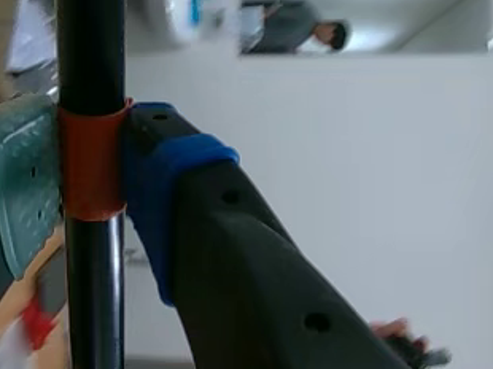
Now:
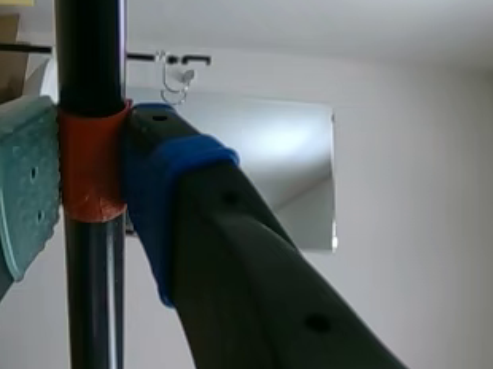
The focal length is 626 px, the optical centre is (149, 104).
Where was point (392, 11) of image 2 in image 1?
out of view
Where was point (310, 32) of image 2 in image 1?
out of view
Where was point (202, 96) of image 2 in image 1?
out of view
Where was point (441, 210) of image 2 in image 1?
out of view
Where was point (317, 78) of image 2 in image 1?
out of view
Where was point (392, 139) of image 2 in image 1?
out of view
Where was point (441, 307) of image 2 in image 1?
out of view
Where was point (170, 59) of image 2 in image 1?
out of view
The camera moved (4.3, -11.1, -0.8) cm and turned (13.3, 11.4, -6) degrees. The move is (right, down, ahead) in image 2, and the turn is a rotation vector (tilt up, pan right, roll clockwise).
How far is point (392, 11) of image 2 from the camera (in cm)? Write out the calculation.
Same point in image 1: out of view, so can't triangulate
Depth by eye ≈ 221.1 cm
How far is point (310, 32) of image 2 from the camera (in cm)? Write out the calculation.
Same point in image 1: out of view, so can't triangulate
Depth by eye ≈ 240.1 cm
